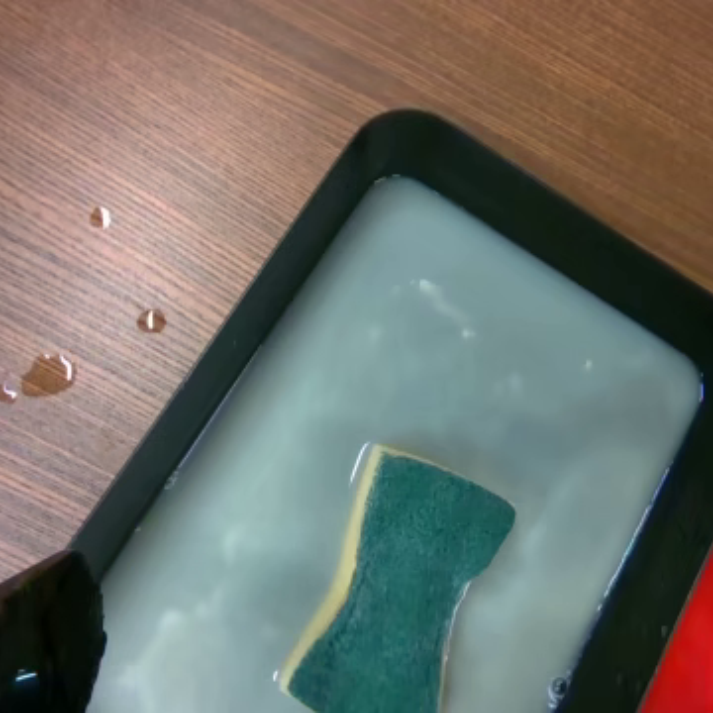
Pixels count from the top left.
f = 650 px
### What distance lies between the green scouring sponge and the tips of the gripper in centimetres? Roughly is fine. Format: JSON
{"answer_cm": 13}

